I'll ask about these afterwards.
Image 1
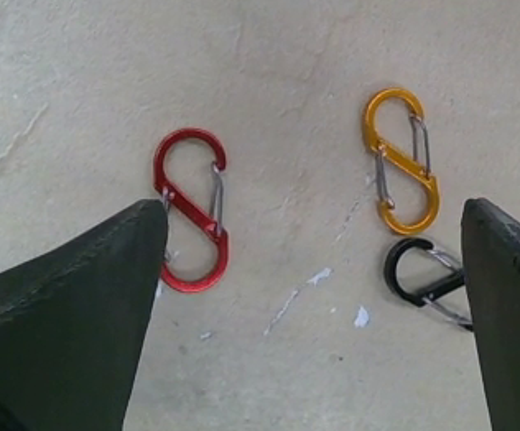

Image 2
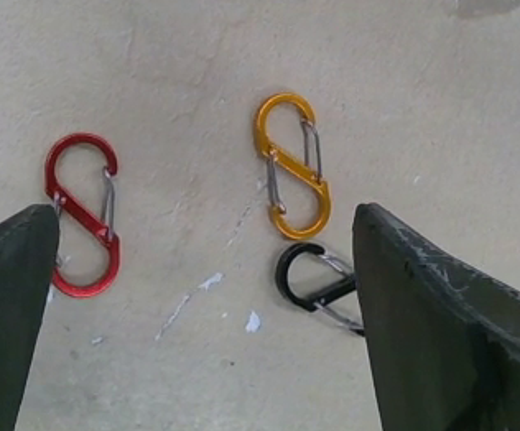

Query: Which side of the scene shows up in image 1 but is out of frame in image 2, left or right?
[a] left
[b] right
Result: [a] left
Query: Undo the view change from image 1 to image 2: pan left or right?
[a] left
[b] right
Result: [a] left
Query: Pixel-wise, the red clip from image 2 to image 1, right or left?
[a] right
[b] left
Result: [a] right
